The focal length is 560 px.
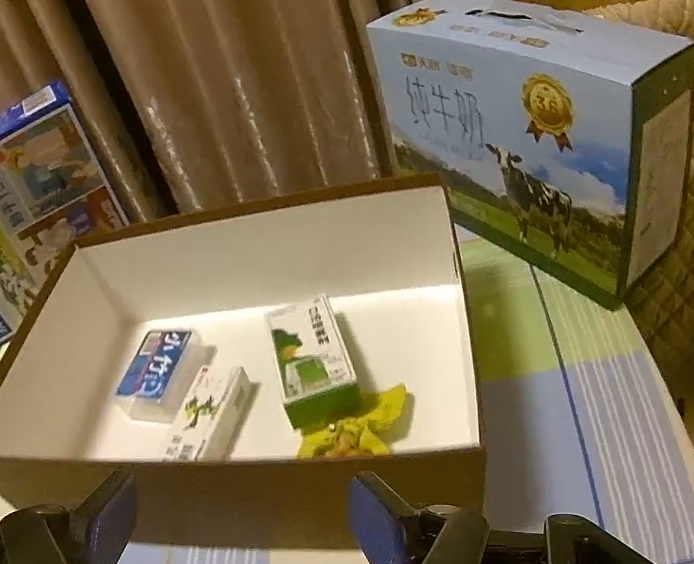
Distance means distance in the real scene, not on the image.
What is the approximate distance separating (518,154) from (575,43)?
107 millimetres

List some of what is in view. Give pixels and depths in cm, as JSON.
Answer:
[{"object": "slim white sachet", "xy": [210, 413], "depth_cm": 42.2}, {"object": "brown box", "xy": [229, 491], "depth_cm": 29.5}, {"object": "light blue milk case", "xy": [535, 147], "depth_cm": 43.0}, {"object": "green carton", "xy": [311, 363], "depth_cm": 42.4}, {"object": "yellow snack bag", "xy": [355, 430], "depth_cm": 39.4}, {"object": "blue-and-white packet", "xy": [160, 374], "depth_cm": 45.5}]

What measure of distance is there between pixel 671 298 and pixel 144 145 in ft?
4.54

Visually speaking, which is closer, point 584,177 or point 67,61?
point 584,177

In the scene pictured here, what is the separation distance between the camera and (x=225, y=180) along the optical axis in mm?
1639

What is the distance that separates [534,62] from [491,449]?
278 millimetres

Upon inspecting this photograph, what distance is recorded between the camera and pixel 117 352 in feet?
1.75

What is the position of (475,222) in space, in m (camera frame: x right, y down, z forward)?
(0.127, -0.060, 0.555)

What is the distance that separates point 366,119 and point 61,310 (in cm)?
112.1

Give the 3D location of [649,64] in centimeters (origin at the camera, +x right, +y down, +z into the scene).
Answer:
(21.5, -15.4, 33.8)

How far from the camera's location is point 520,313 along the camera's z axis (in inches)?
18.73

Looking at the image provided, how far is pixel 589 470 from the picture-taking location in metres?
0.35

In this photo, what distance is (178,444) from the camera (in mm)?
402

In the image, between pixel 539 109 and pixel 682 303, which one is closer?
pixel 539 109

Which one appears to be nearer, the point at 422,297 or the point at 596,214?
the point at 596,214

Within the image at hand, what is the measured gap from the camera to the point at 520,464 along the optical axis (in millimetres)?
370

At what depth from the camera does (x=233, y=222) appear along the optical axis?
47.6cm

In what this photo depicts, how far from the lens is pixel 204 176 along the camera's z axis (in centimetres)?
159.6
